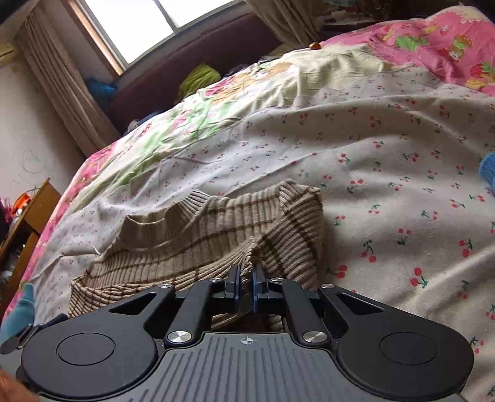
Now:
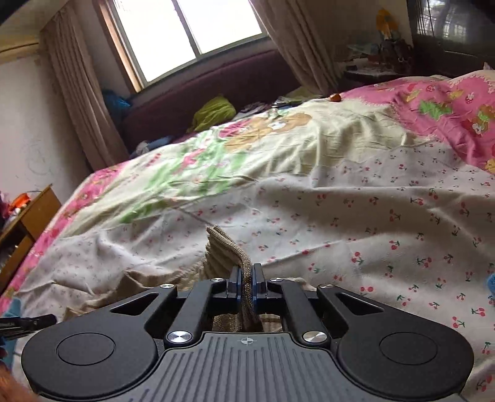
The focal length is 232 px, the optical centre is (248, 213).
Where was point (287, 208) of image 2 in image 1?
[274, 134]
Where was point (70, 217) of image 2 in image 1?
[71, 201]
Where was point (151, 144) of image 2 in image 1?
[141, 121]
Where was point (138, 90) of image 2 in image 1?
[120, 73]
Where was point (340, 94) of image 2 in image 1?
[320, 43]
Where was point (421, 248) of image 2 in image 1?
[406, 145]
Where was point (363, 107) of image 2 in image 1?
[341, 48]
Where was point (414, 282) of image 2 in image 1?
[404, 173]
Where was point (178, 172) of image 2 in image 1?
[169, 132]
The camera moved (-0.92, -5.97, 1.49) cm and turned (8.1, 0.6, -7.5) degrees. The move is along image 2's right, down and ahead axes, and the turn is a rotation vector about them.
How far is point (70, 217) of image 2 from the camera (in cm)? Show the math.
Same point in image 1: (71, 201)
Lens distortion: too large to triangulate
Depth by eye ≈ 80.7 cm
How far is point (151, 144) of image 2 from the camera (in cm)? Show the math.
Same point in image 1: (141, 121)
Lens distortion: too large to triangulate
Depth by eye ≈ 179.3 cm
